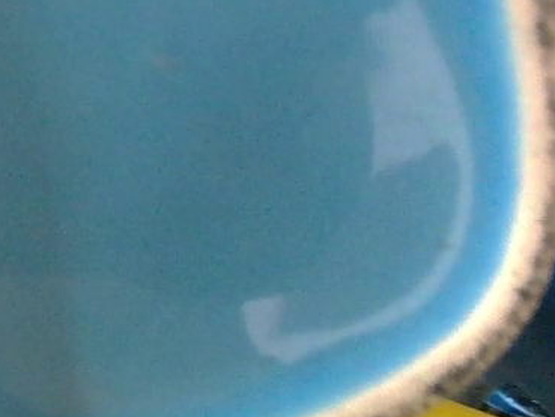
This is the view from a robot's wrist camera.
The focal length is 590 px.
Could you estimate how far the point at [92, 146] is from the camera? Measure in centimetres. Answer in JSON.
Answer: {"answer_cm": 5.2}
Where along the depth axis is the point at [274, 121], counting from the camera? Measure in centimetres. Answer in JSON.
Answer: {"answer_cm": 5.4}
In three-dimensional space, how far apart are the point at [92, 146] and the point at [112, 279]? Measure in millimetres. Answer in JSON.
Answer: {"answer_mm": 12}
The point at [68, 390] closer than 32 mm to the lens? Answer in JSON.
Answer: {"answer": false}
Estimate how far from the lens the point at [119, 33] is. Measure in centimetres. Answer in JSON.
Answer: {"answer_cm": 5.0}
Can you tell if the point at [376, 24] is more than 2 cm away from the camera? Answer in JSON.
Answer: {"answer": true}
